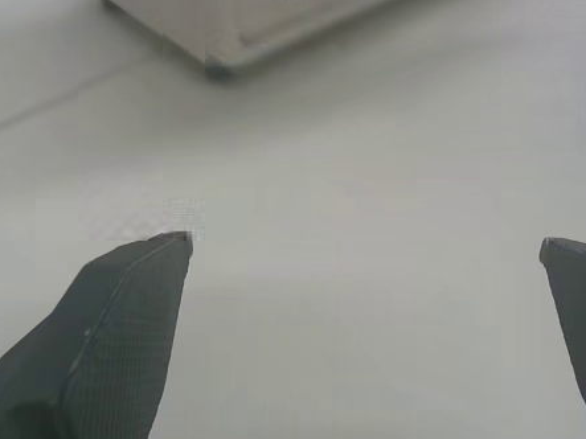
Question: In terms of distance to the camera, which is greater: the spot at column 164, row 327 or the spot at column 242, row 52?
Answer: The spot at column 242, row 52.

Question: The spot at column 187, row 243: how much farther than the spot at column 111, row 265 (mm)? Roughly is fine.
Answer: 24 millimetres.

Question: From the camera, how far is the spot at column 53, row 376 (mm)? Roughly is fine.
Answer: 60 millimetres.

